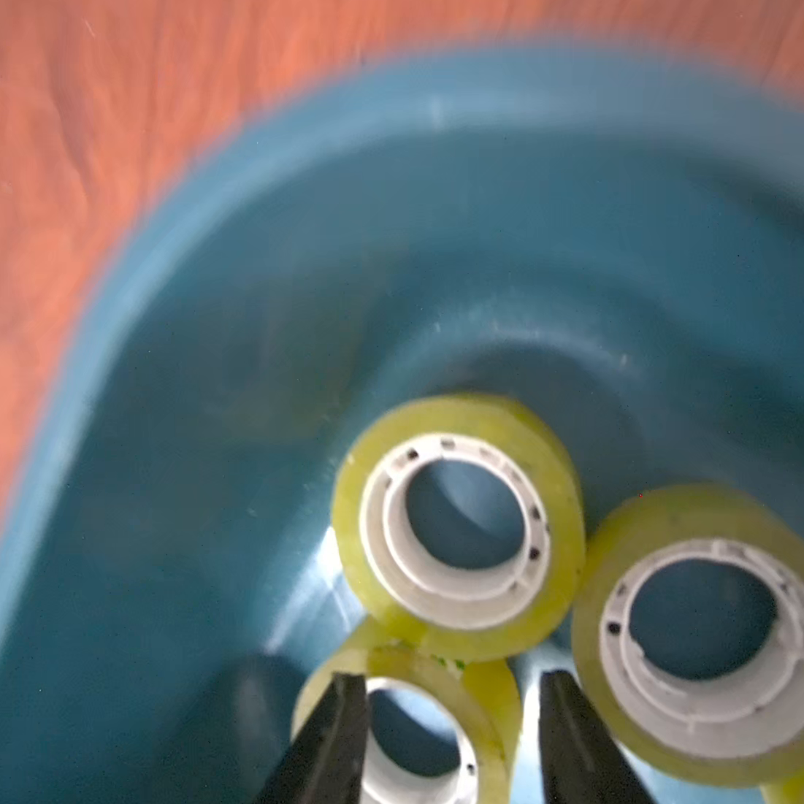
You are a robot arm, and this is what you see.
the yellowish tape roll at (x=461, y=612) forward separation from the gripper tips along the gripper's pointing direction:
9mm
